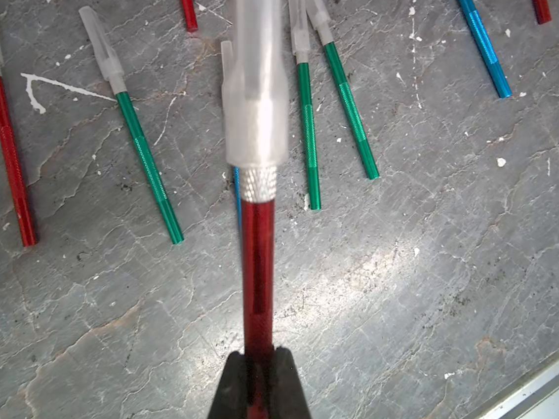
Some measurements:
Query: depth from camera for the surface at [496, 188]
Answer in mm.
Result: 271 mm.
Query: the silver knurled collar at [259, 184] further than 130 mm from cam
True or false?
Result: False.
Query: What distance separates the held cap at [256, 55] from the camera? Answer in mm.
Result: 58 mm.
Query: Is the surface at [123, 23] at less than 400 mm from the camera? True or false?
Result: True.
